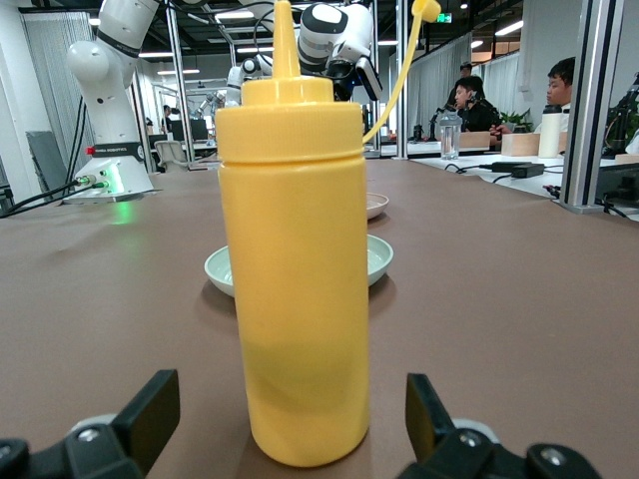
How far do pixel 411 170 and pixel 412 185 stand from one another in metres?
0.33

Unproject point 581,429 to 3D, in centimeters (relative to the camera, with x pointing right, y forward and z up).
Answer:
(13.2, 19.4, -9.5)

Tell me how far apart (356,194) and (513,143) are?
177.4 cm

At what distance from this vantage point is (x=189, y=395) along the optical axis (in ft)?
0.78

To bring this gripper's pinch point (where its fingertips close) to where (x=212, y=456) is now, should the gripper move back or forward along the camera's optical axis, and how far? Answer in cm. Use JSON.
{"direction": "forward", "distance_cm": 2.7}

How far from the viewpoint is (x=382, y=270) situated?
36.6cm

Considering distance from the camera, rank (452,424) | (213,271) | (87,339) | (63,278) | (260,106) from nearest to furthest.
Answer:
(452,424) < (260,106) < (87,339) < (213,271) < (63,278)

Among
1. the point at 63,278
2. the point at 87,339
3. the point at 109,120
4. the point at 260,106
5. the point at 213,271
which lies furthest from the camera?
the point at 109,120

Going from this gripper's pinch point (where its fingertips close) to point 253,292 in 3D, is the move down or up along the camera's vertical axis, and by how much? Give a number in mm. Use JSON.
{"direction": "up", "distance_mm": 38}

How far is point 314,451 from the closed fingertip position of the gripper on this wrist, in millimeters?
45

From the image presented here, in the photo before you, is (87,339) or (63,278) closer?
(87,339)

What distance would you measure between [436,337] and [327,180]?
18.9 centimetres

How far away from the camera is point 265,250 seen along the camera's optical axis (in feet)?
0.50

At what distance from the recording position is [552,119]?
4.999 ft

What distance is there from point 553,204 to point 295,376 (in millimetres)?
694

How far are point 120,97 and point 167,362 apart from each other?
3.232ft

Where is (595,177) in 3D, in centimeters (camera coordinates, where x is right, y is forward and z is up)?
(45.4, 63.4, 10.6)

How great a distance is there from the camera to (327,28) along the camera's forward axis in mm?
790

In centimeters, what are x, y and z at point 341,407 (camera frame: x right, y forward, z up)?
(1.0, 18.3, -7.9)

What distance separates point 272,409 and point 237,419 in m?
0.05

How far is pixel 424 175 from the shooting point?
3.891 feet

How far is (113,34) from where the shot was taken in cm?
95.9

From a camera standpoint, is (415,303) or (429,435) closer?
(429,435)

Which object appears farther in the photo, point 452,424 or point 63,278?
point 63,278

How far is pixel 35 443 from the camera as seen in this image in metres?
0.21

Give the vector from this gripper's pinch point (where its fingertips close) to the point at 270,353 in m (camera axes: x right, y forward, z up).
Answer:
(-0.012, 0.005, 0.011)

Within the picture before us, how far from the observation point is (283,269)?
0.504ft
